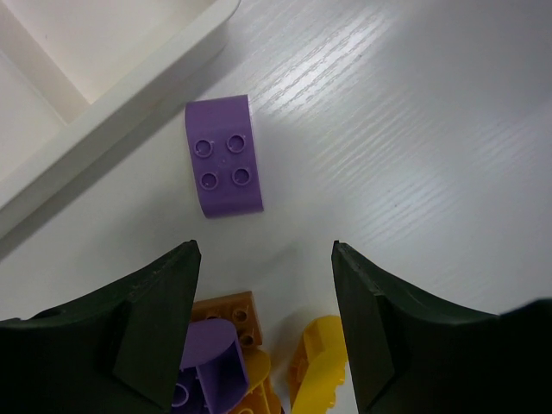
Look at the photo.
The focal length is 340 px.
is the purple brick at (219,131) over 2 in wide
no

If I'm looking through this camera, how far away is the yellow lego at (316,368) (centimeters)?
18.0 cm

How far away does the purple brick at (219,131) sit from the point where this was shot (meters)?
0.163 m

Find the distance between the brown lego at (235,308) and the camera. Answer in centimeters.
19.3 cm

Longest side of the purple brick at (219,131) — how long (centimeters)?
5.9 cm

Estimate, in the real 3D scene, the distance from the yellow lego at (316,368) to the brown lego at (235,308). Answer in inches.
2.2 in

